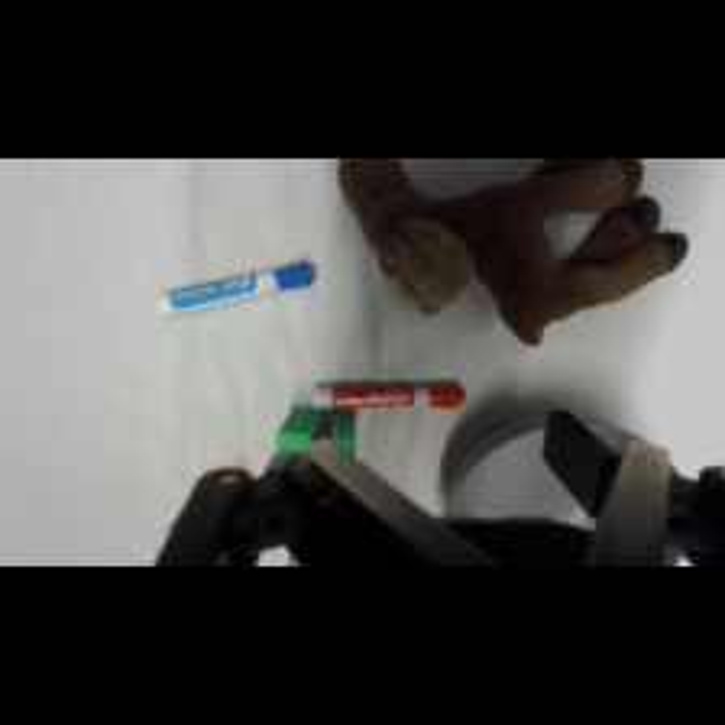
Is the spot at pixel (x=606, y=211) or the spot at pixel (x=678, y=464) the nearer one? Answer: the spot at pixel (x=606, y=211)
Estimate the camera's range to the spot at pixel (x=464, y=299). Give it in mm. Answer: 308 millimeters
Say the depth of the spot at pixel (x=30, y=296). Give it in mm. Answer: 321 millimeters
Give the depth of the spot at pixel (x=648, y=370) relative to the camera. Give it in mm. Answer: 317 millimeters
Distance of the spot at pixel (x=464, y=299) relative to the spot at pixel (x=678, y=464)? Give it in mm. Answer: 238 millimeters
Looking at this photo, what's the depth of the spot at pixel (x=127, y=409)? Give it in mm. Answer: 344 millimeters
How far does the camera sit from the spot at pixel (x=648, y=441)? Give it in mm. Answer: 333 millimeters
